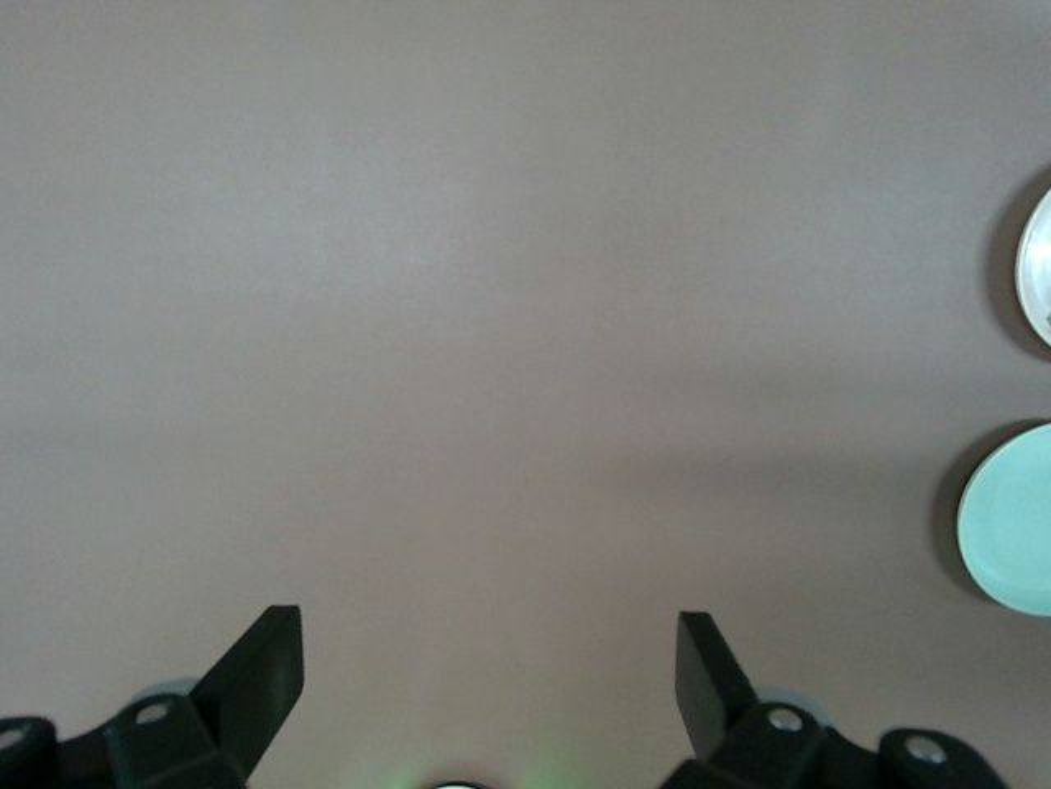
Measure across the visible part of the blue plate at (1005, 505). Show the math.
Actual size ≈ 16.4 cm
Edges: (1004, 444), (1004, 604)
Apparent size = 604 − 444 = 160 px
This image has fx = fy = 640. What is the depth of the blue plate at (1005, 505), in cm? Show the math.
Depth = focal length × actual size ÷ apparent size = 640 × 16.4 ÷ 160 = 65.6 cm
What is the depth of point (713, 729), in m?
0.119
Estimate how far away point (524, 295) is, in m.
0.614
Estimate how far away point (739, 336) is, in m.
0.613
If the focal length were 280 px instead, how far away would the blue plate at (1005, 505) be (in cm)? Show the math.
Depth = focal length × actual size ÷ apparent size = 280 × 16.4 ÷ 160 = 28.7 cm
